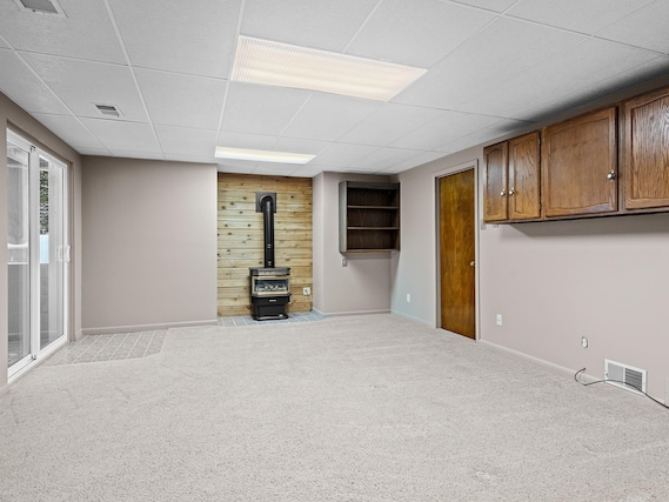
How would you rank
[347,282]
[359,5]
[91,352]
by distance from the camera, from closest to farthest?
1. [359,5]
2. [91,352]
3. [347,282]

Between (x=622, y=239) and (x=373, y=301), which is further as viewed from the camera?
(x=373, y=301)

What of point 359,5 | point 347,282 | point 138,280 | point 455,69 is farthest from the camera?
point 347,282

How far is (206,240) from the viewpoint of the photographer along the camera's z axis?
5.92 metres

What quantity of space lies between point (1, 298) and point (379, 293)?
16.6 ft

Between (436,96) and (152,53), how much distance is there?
2.11 m

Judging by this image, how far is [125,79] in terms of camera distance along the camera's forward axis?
2.93m

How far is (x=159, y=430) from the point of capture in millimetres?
2539

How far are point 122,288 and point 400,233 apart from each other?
13.8 ft

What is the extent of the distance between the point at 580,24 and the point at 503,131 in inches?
81.5

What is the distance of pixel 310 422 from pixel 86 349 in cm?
330

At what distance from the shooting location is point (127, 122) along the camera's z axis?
3.95 meters

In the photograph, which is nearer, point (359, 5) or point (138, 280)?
point (359, 5)

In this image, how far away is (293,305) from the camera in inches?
277

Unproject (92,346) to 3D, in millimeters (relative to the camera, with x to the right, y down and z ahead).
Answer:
(-2855, 1124, 4760)

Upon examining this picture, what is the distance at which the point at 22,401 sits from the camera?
3028 millimetres

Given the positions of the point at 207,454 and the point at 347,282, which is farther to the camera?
the point at 347,282

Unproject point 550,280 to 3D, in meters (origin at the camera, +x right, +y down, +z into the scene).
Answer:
(2.06, 0.28, 3.89)

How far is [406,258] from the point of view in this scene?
6477mm

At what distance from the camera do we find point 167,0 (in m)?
2.01

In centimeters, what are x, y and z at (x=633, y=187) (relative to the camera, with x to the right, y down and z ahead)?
(208, -44, 285)

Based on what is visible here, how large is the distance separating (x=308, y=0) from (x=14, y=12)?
1.52 meters

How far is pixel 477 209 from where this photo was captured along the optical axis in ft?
16.0
